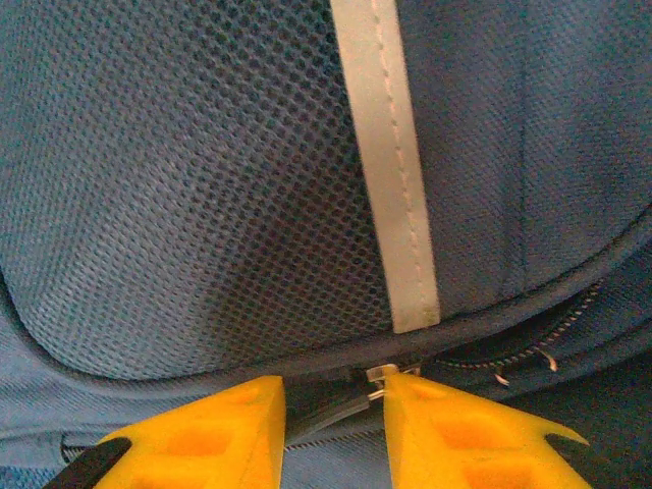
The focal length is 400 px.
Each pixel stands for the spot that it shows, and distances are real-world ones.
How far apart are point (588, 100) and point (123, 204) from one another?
0.307ft

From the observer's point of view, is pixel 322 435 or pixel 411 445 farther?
pixel 322 435

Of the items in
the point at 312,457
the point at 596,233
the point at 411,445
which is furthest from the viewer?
the point at 312,457

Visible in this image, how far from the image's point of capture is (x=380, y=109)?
7.2 centimetres

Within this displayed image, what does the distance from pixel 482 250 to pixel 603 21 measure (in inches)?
1.90

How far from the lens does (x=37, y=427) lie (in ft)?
0.35

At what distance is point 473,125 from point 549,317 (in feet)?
0.17

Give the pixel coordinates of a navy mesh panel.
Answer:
(204, 204)

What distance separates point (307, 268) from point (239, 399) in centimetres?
2.9

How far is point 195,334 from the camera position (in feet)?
0.29

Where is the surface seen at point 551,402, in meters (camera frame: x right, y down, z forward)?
(0.059, 0.040, 0.104)

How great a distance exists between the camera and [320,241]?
83mm

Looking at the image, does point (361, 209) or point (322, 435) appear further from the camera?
point (322, 435)

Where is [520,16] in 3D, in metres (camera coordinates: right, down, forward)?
(0.035, -0.042, 0.072)

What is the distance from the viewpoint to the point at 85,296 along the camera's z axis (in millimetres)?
88

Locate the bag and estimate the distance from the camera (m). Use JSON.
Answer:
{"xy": [540, 153], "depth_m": 0.081}

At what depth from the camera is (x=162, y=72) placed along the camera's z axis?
0.249 ft

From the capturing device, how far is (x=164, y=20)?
70mm

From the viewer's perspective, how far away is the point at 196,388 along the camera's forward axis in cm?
9.3
